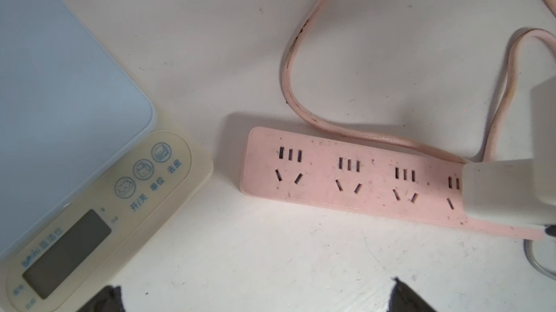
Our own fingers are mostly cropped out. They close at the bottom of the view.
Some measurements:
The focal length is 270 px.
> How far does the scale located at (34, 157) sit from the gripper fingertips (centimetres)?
14.2 centimetres.
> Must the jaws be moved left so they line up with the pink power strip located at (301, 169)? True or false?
false
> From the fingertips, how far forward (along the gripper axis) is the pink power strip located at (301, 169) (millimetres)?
93 millimetres in the pointing direction.
